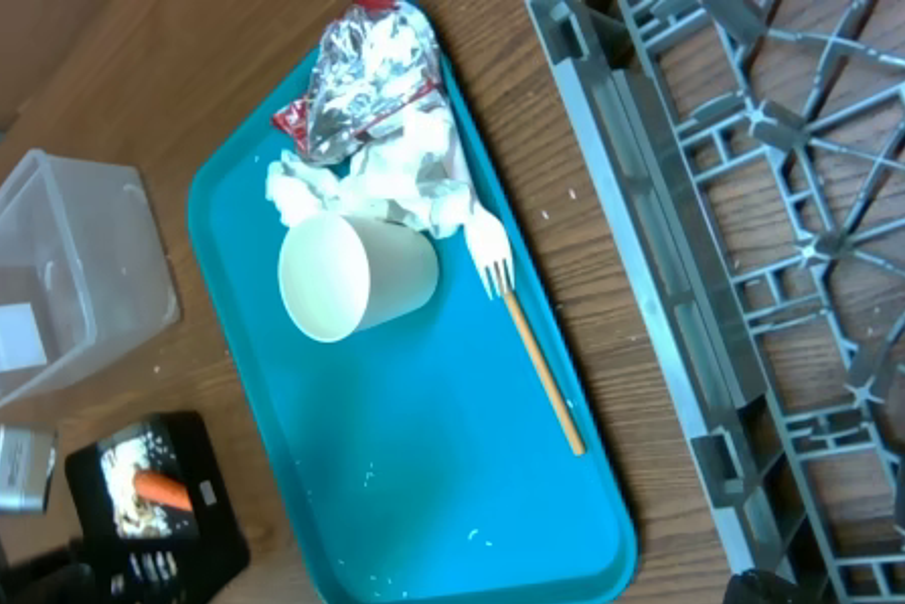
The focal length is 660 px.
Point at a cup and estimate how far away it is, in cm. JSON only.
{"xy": [359, 262], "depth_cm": 36.7}
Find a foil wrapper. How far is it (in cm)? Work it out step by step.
Location: (375, 71)
Endpoints: (321, 43), (394, 116)
Apparent size = √((394 − 321)² + (116 − 43)²) = 103 px
Physical size ≈ 6.1 cm
Depth = focal length × physical size / apparent size = 660 × 6.1 / 103 = 39.1 cm
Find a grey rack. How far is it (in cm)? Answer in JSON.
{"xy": [717, 335], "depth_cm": 28.3}
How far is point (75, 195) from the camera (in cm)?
58.7
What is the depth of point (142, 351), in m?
0.710
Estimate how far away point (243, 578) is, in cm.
66.2
